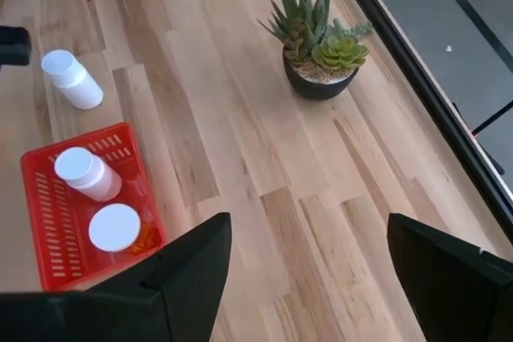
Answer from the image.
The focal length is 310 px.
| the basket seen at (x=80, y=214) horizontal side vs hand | Left. |
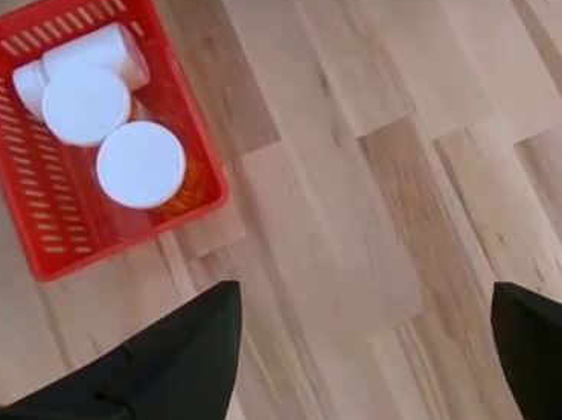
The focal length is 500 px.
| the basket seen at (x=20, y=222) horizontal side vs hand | Left. |
